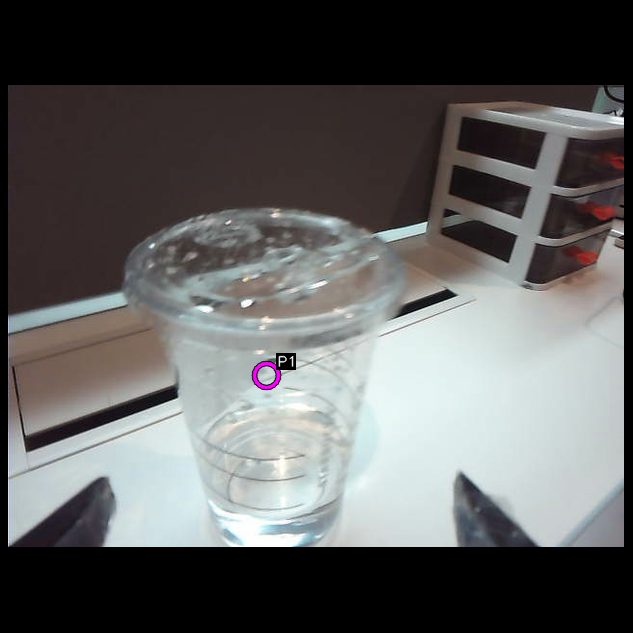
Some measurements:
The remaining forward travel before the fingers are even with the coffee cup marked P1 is 4 cm.
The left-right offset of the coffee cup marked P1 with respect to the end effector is 1 cm left.
